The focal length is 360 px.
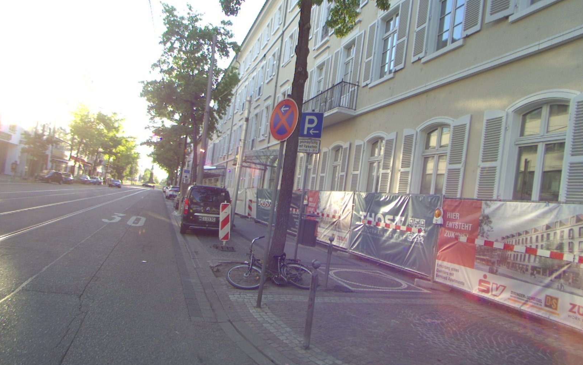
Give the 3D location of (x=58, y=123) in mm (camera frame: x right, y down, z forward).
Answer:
(-36996, -9049, 55457)

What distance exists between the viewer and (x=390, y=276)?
29.3 ft

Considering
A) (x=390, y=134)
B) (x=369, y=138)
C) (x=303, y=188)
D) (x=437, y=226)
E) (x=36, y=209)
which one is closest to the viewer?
(x=437, y=226)

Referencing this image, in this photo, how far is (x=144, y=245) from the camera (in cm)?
928

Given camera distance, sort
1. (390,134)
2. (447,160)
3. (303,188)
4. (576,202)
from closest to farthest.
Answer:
(576,202), (447,160), (390,134), (303,188)

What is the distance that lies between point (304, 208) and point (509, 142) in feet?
27.3

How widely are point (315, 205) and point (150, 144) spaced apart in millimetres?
49122

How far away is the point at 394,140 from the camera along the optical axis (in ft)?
35.6

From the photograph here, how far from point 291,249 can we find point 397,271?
3714mm

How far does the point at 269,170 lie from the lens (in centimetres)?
2316

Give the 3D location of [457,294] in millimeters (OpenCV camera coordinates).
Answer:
(3585, 2324, 7766)

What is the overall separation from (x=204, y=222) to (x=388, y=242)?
20.9ft

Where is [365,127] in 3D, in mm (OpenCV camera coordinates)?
(2569, -1811, 12537)

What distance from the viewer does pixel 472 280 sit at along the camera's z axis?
6.98 metres

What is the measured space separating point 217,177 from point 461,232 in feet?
117

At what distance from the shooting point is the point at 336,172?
1482cm

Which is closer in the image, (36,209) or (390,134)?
(390,134)

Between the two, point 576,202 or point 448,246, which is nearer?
point 576,202

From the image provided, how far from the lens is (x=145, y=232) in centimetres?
1180

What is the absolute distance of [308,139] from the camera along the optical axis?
8446 millimetres

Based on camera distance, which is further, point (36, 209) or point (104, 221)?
point (36, 209)

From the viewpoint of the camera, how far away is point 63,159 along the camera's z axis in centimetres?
6107

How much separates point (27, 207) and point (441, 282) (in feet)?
49.7
